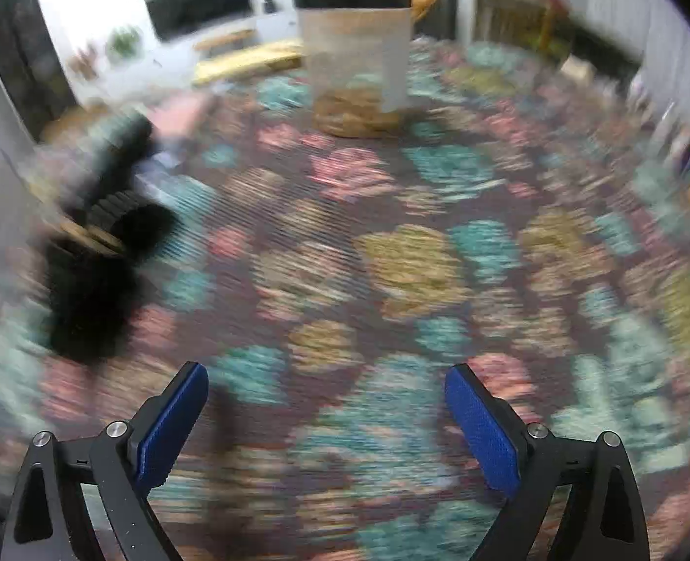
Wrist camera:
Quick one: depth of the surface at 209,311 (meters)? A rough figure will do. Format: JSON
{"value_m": 0.14}
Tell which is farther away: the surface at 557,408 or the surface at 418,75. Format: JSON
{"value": "surface at 418,75"}
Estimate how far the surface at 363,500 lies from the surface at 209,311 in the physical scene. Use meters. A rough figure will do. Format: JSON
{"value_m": 0.11}
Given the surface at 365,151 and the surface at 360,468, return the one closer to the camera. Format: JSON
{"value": "surface at 360,468"}
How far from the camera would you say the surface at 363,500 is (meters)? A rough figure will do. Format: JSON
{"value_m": 0.09}
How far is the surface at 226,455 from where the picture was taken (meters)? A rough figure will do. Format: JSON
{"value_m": 0.10}
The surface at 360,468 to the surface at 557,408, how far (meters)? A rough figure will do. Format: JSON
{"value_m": 0.09}
